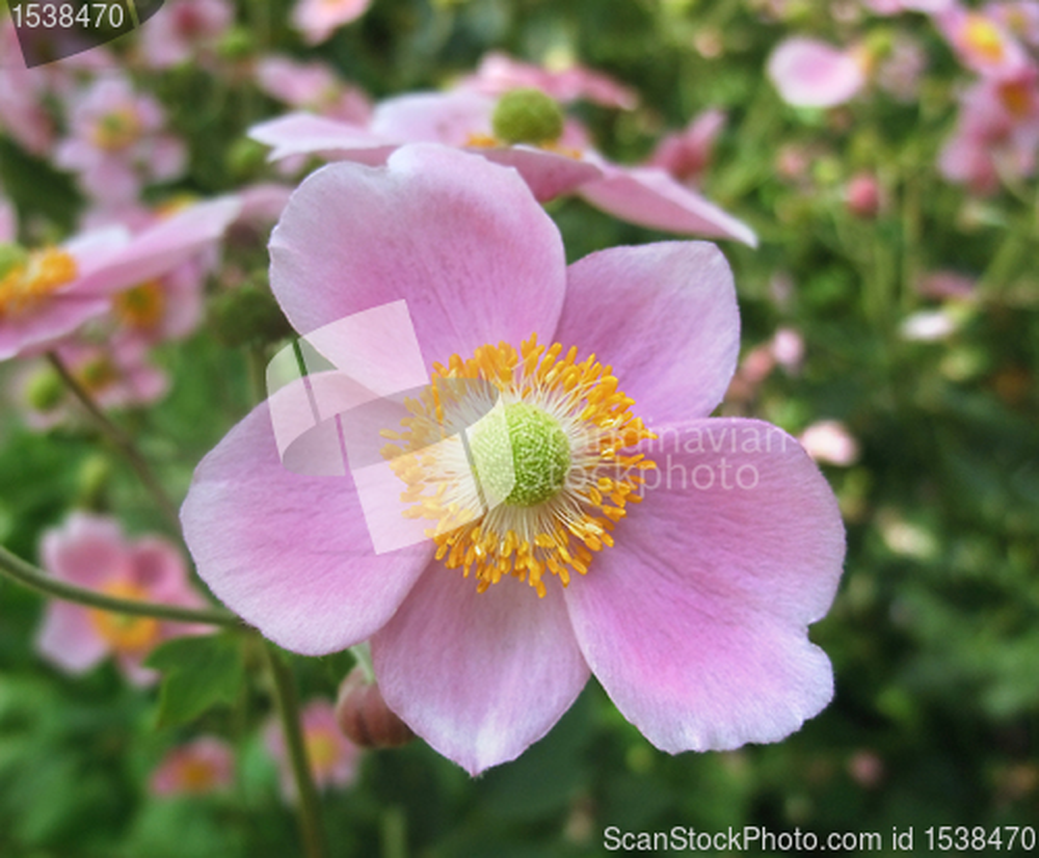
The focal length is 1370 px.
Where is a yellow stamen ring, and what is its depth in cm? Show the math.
Position in the image: (530, 426)
Edge pixels: (402, 499), (643, 424)
Span in pixels = √((643 - 402)² + (499 - 424)²) = 252 px
Physical span ≈ 2.5 cm
Distance from the camera = focal length × physical span / span in pixels = 1370 × 2.5 / 252 = 13.6 cm
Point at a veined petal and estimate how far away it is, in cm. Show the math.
Position in the image: (420, 250)
Edge pixels: (273, 235), (564, 264)
Span in pixels = √((564 - 273)² + (264 - 235)²) = 292 px
Physical span ≈ 2.8 cm
Distance from the camera = focal length × physical span / span in pixels = 1370 × 2.8 / 292 = 13.1 cm
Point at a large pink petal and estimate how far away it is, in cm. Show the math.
Position in the image: (717, 591)
Edge pixels: (680, 748), (755, 424)
Span in pixels = √((755 - 680)² + (748 - 424)²) = 333 px
Physical span ≈ 3.1 cm
Distance from the camera = focal length × physical span / span in pixels = 1370 × 3.1 / 333 = 12.8 cm
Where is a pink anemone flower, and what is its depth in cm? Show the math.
Position in the image: (549, 539)
Edge pixels: (275, 239), (798, 726)
Span in pixels = √((798 - 275)² + (726 - 239)²) = 715 px
Physical span ≈ 6.8 cm
Distance from the camera = focal length × physical span / span in pixels = 1370 × 6.8 / 715 = 13.0 cm
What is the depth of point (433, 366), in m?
0.135
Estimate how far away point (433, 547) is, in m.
0.130
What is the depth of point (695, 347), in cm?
13.4
